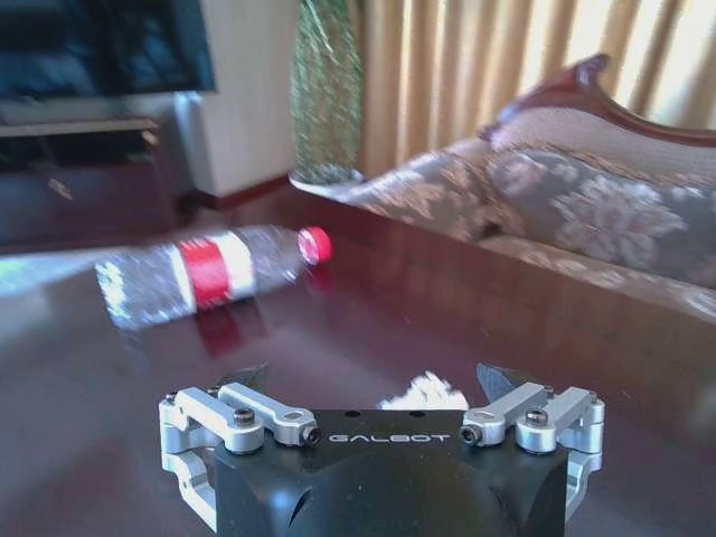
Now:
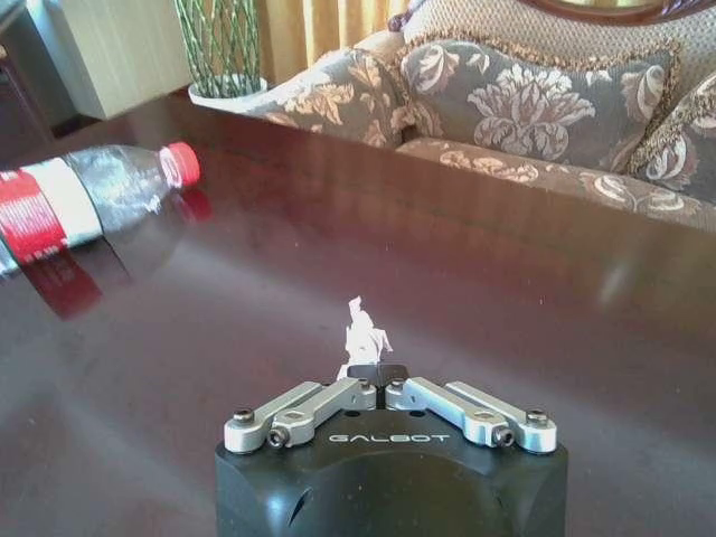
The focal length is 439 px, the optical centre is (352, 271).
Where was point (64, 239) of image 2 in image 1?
[229, 295]
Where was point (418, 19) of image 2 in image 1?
[506, 130]
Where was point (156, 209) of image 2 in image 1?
[293, 279]
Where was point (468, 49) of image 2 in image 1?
[553, 160]
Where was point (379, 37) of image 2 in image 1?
[469, 143]
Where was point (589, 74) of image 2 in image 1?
[677, 190]
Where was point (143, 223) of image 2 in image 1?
[282, 289]
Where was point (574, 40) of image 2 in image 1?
[661, 158]
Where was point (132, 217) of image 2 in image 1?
[276, 284]
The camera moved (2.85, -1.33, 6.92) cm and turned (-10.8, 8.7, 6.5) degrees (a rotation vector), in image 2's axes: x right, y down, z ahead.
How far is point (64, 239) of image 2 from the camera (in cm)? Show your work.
In image 1: (229, 295)
Lens distortion: small
Without the rotation = (229, 295) rotated by (10.8, -8.7, -6.5) degrees = (151, 230)
Parallax in x = 151 - 64 = 87 px
Pixels from centre = 151 - 352 = -201 px
Depth = (focal length * move right - pixels from centre * move ahead) / parallax = (439 * 2.85 - (-201) * 6.92) / 87 = (1251.15 - (-1390.92)) / 87 = 2642.07 / 87 = 30.4 cm
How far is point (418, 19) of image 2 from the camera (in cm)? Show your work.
In image 1: (506, 130)
Lens distortion: small
Without the rotation = (506, 130) rotated by (10.8, -8.7, -6.5) degrees = (422, 25)
Parallax in y = 25 - 19 = 6 px, too small to triangulate
Estimated depth ~ 137.1 cm
